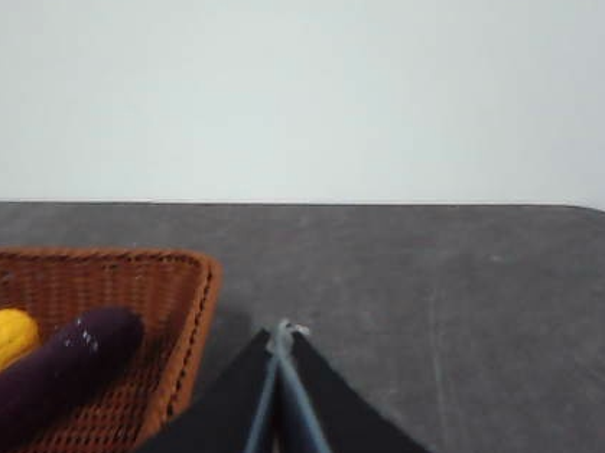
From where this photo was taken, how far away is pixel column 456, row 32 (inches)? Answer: 27.4
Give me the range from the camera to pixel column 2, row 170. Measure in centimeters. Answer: 74.5
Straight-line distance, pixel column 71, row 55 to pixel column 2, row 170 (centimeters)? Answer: 16.3
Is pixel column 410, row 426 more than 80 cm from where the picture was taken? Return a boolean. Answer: False
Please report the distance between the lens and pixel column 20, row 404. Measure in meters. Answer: 0.335
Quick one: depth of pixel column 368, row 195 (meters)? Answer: 0.772
